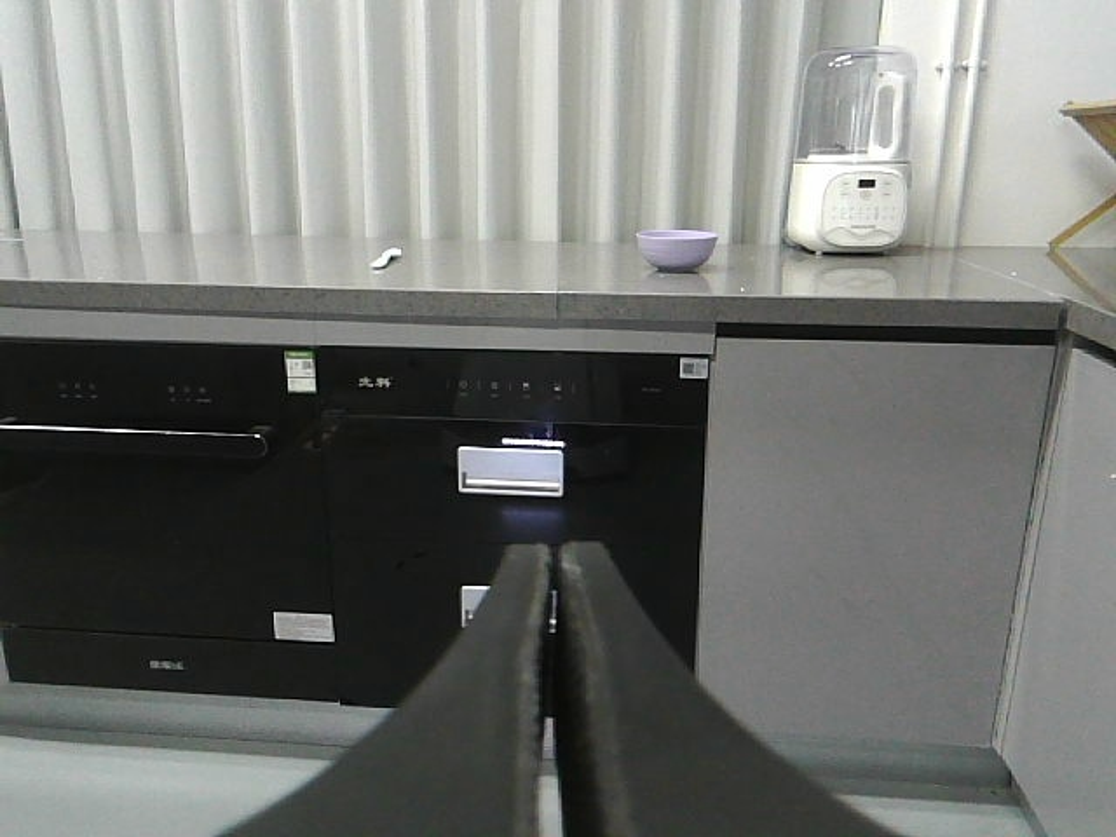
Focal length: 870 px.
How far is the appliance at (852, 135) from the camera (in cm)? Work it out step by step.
Real span ≈ 36.2 cm
Endpoints: (845, 250), (858, 48)
Span in the image = √((858 − 845)² + (250 − 48)²) = 202 px
Distance from the camera = focal length × real span / span in the image = 870 × 36.2 / 202 = 155.9 cm
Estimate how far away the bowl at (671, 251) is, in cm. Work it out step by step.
Real span ≈ 11.4 cm
Endpoints: (640, 251), (712, 251)
Span in the image = 712 − 640 = 72 px
Distance from the camera = focal length × real span / span in the image = 870 × 11.4 / 72 = 137.8 cm
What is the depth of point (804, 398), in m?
1.25
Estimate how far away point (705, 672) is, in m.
1.35
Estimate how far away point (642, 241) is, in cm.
141.2
